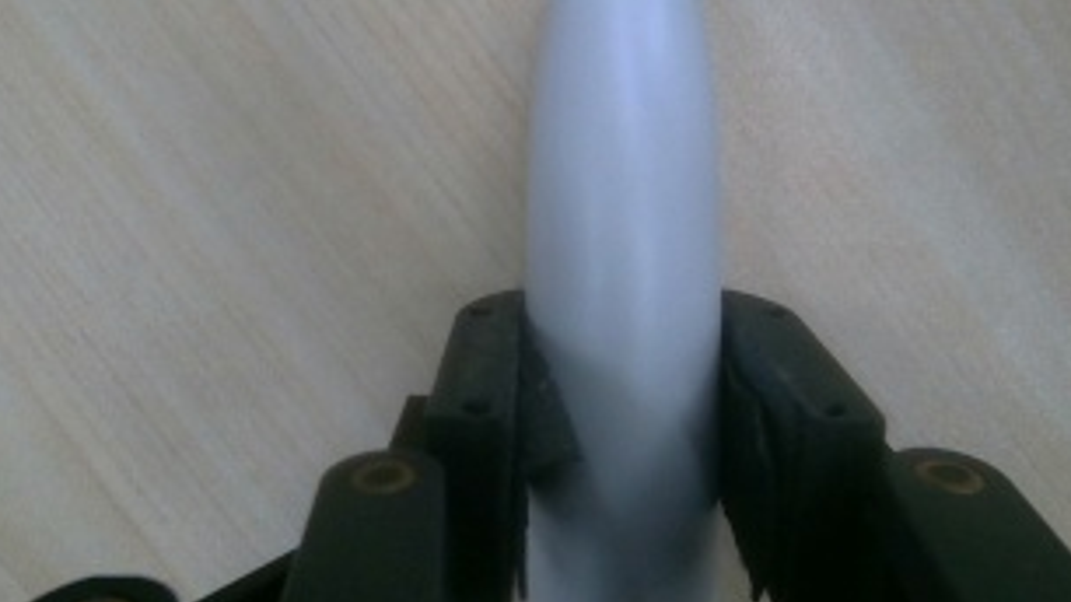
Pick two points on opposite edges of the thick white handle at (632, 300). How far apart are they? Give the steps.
Actual span ≈ 2.2 cm
Edges: (530, 300), (719, 300)
Apparent span = 719 - 530 = 189 px
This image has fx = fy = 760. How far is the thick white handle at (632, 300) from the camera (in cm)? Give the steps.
Distance from the camera = focal length × actual span / apparent span = 760 × 2.2 / 189 = 8.8 cm
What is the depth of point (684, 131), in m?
0.083
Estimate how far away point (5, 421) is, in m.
0.117
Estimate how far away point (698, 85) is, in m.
0.084
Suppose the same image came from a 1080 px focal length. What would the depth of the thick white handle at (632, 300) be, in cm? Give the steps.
Distance from the camera = focal length × actual span / apparent span = 1080 × 2.2 / 189 = 12.6 cm
